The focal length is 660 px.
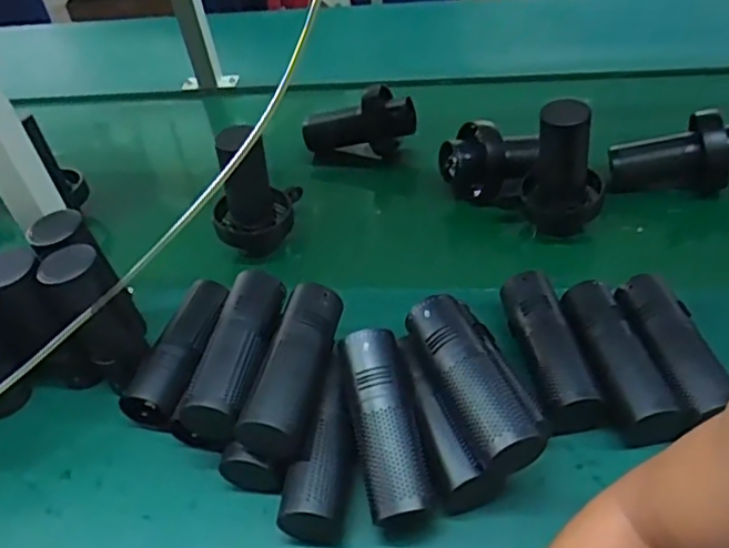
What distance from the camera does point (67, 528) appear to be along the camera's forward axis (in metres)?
0.599

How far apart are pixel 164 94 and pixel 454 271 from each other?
26.01 inches

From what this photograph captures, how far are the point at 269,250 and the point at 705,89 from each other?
29.88 inches

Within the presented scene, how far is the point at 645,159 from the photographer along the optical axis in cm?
83.3

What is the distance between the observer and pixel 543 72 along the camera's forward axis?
110.4 centimetres

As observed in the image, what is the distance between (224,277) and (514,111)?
0.579m

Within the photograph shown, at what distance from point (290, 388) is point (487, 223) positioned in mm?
403

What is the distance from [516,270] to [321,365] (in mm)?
356

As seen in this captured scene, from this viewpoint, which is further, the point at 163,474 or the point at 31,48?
the point at 31,48

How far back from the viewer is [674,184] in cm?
83.2

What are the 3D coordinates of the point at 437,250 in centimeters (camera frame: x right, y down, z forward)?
(10.0, -3.3, 90.3)

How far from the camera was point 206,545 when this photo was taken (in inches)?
22.33

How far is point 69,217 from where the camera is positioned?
0.659 metres

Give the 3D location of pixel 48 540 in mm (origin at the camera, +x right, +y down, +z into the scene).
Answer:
(-285, 241, 594)

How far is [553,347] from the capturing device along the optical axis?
607 mm

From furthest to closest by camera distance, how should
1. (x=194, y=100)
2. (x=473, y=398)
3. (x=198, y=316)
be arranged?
(x=194, y=100), (x=198, y=316), (x=473, y=398)

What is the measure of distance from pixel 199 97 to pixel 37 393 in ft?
2.102

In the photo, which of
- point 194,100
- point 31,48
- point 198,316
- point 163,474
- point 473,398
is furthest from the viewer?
point 31,48

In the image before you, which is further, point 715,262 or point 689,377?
point 715,262

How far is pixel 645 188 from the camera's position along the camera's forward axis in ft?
2.785

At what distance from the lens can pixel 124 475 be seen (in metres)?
0.623

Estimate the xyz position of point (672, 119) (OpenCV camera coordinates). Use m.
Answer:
(0.498, -0.250, 1.062)

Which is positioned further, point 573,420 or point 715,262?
point 715,262
